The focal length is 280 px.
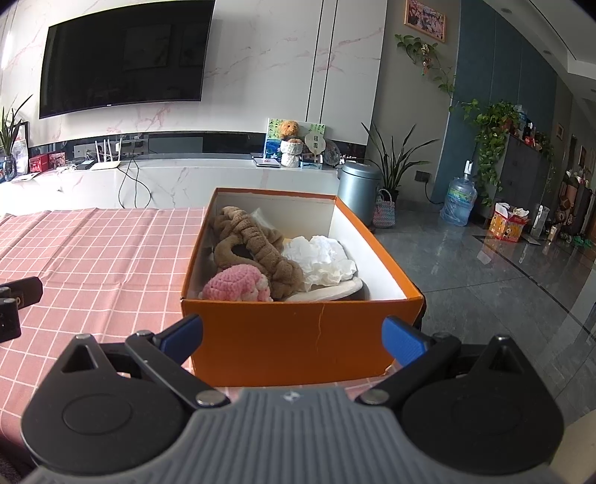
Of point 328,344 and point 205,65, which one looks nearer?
point 328,344

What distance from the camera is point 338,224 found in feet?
1.510

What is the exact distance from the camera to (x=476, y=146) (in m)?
2.047

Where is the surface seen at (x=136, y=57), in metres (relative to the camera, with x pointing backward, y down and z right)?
(-1.239, -1.247, -0.990)

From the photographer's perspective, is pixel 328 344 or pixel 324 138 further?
pixel 324 138

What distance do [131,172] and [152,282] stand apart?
146.2 centimetres

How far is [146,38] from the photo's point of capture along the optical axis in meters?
1.187

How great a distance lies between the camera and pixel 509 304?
1.167 m

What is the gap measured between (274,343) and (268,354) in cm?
1.4

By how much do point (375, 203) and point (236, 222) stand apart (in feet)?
4.874

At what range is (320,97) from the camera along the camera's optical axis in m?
1.737

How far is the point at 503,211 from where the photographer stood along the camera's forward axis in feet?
6.334

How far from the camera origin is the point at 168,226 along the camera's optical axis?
1.746ft

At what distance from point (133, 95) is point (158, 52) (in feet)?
1.041

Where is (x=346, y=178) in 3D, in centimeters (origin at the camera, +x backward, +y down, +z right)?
(-163.0, -45.4, 31.4)

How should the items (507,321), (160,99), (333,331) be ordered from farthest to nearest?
(160,99), (507,321), (333,331)

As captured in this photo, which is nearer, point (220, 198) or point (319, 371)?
point (319, 371)

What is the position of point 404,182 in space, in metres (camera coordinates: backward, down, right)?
(-2.171, -0.604, 0.924)

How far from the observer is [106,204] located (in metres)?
1.511

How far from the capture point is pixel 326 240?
1.356 feet

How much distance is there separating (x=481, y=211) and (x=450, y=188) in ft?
1.329

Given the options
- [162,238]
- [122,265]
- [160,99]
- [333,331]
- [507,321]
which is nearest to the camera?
[333,331]

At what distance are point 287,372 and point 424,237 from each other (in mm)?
1803
